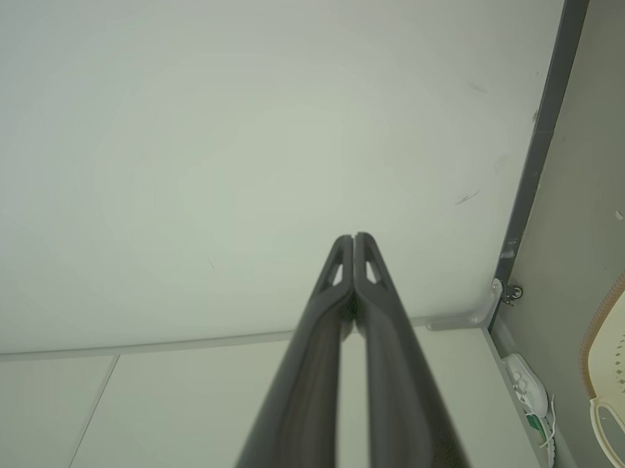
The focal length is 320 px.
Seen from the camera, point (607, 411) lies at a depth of 0.392 m.
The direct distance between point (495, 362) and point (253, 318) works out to 0.704 m.
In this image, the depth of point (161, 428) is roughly 0.851 m.
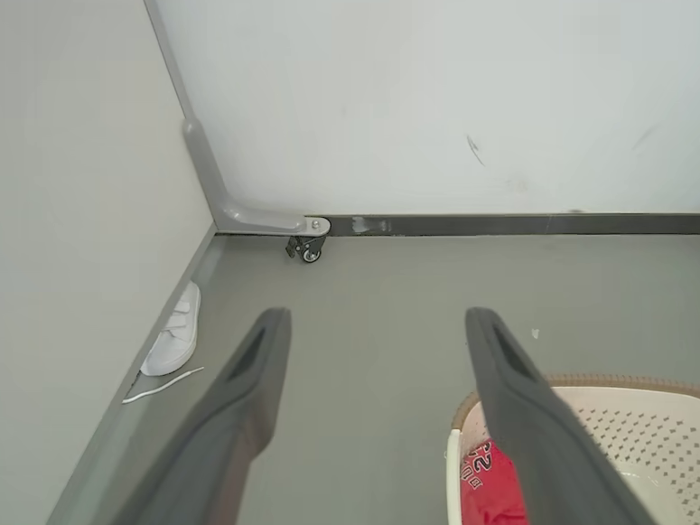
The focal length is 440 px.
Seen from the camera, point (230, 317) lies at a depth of 0.729 m.
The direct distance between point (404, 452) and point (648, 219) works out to 0.590 m.
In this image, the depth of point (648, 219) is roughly 0.736 m.
